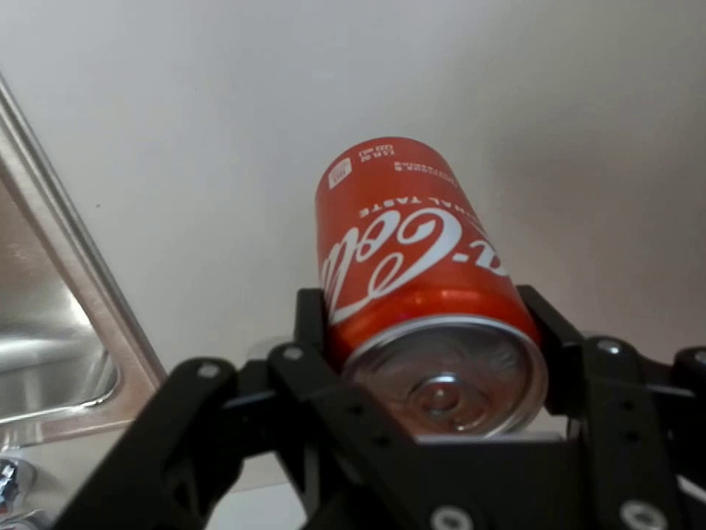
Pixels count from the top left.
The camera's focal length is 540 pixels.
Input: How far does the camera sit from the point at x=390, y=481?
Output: About 78 millimeters.
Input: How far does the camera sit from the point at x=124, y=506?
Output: About 79 millimeters.
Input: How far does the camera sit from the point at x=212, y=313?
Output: About 414 millimeters.
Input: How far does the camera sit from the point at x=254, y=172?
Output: About 351 millimeters.
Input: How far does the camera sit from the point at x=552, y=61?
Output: About 331 millimeters.
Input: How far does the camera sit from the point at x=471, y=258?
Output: About 148 millimeters.
